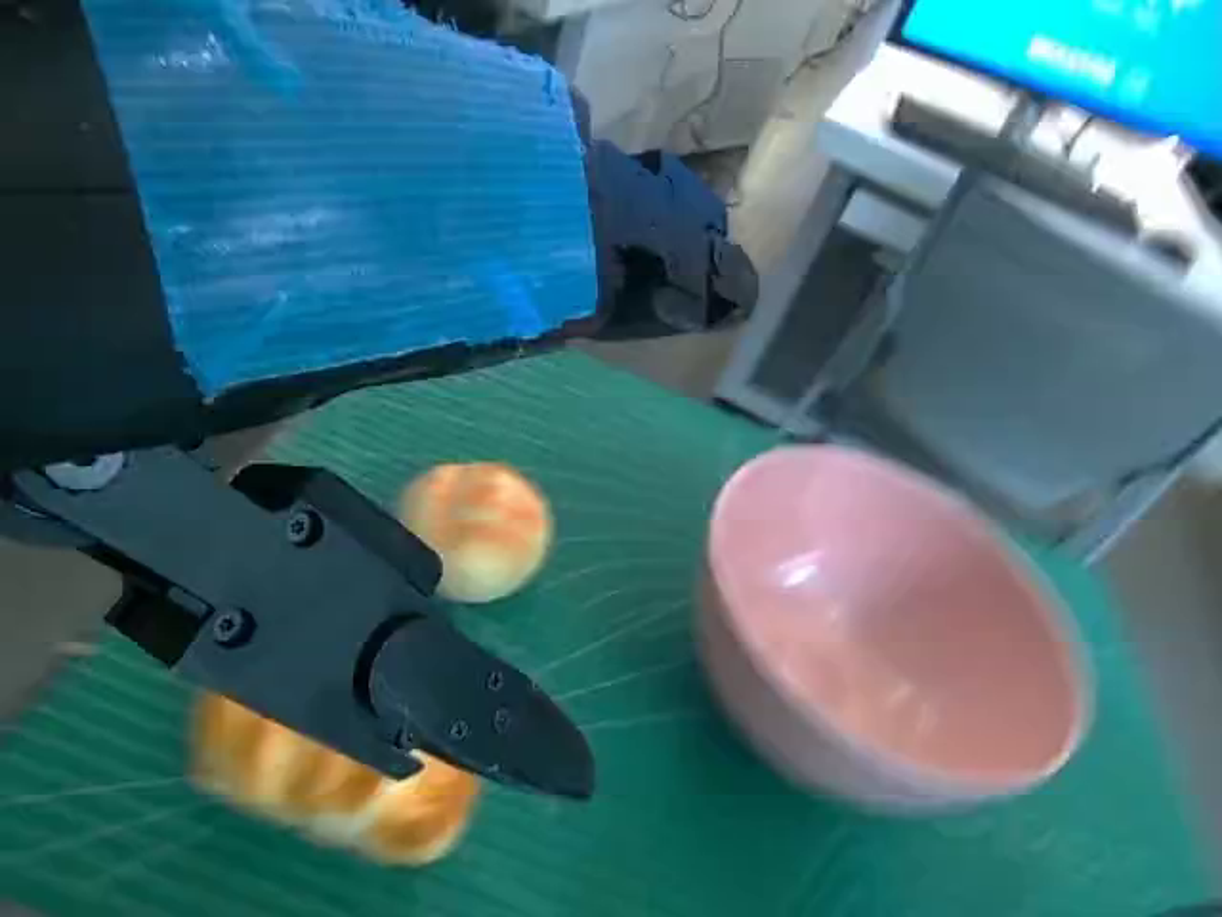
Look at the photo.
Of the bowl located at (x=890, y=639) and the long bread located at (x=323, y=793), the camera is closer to the long bread.
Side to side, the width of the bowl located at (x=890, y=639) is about 17.6 centimetres.
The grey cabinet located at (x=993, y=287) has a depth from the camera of 98.2 centimetres.
